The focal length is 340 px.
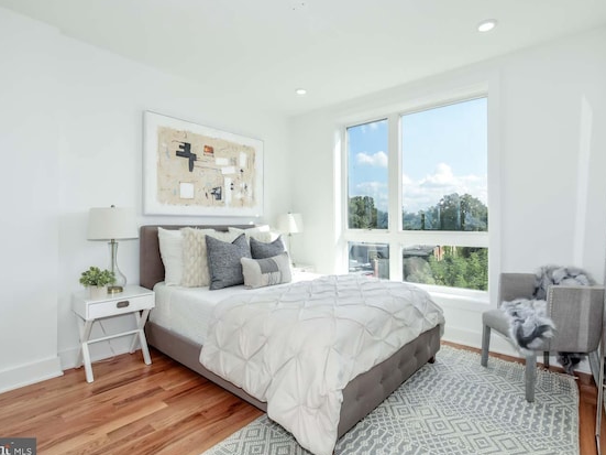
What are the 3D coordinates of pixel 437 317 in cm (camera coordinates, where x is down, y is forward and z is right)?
(71, 262, 106)

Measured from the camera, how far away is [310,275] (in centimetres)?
346

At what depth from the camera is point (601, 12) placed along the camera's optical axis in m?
2.40

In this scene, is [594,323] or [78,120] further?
[78,120]

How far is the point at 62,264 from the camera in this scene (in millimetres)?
2820

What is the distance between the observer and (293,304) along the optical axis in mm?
2161

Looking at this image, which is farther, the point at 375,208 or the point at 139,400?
the point at 375,208

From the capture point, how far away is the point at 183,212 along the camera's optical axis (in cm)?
353

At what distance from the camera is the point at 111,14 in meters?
2.47

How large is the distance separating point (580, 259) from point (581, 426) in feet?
4.29

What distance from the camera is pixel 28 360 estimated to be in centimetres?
258

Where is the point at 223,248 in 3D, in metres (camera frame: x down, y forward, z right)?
(0.19, 3.02, -0.70)

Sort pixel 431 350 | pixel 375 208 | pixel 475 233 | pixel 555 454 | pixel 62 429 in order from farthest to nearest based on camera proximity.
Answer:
pixel 375 208
pixel 475 233
pixel 431 350
pixel 62 429
pixel 555 454

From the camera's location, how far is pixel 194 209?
11.9 feet

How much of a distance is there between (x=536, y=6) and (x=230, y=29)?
2.23 metres

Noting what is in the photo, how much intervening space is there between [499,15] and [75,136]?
3470mm

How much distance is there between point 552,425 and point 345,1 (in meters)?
2.97

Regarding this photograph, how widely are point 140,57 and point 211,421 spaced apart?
308 centimetres

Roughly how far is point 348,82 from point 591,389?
11.1ft

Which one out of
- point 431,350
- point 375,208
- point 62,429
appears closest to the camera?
point 62,429

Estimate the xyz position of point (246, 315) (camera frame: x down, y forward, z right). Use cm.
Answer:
(56, 214, -35)

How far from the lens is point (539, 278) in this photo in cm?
267

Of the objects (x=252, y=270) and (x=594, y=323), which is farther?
(x=252, y=270)
